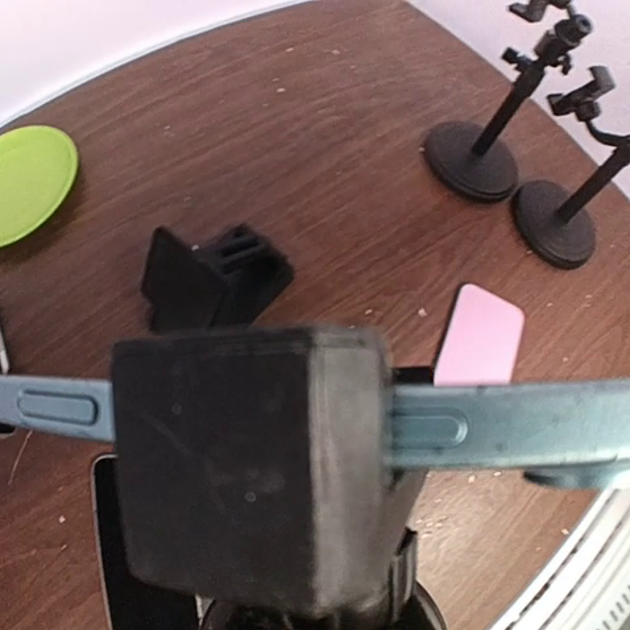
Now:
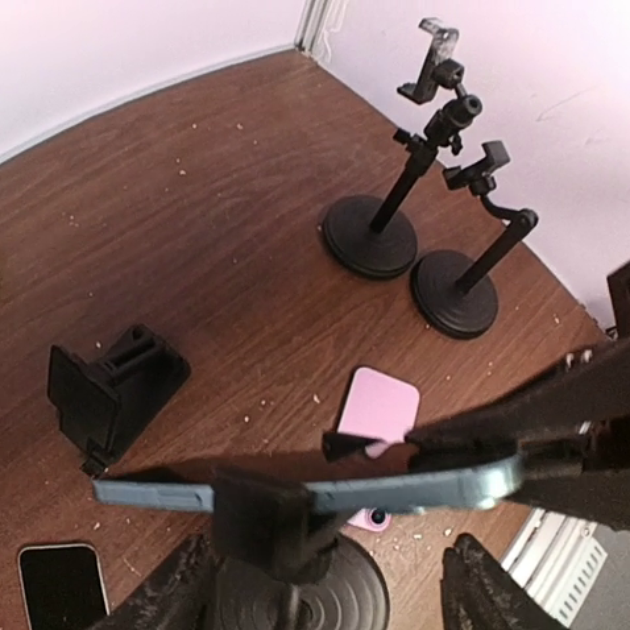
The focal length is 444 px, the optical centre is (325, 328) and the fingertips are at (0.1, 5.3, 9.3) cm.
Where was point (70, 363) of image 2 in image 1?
[175, 246]
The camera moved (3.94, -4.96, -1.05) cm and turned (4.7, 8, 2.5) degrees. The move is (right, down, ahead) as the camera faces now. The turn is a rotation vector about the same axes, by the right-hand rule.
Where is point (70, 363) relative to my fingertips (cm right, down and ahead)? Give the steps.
Same point in image 1: (175, 246)
Lens distortion: too large to triangulate
Estimated depth ≈ 26.4 cm
Right of the camera ≈ -17.1 cm
Down from the camera ≈ 2.3 cm
From the fingertips = (right, down, depth) − fingertips = (-17.1, 2.3, 26.4) − (0.1, 5.3, 9.3) = (-17.2, -3.0, 17.1) cm
If I closed now, would that point be between the fingertips? no
